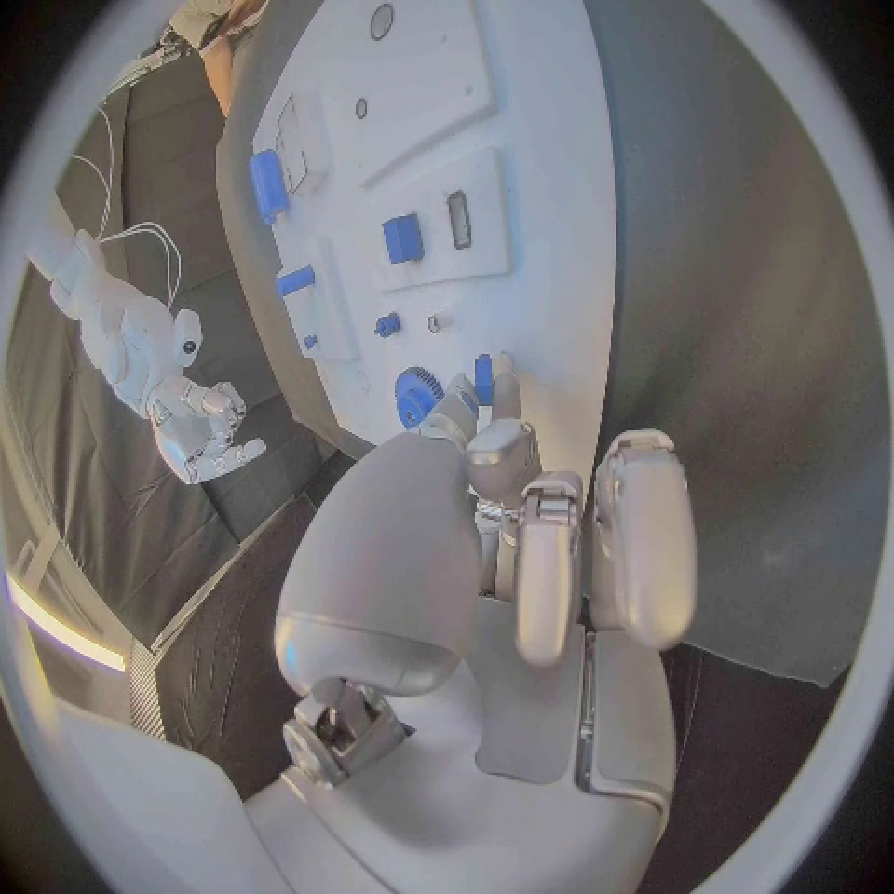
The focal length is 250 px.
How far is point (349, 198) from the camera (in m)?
0.148
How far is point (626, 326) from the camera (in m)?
0.100
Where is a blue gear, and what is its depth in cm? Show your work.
Pixel: (418, 392)
Opposite edges: (399, 412), (430, 375)
Apparent size = sqrt((430 - 399)^2 + (412 - 375)^2) = 48 px
Physical size: about 4.1 cm
Distance from the camera = focal length * physical size / apparent size = 250 * 4.1 / 48 = 21.4 cm
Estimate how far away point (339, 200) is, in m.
0.153
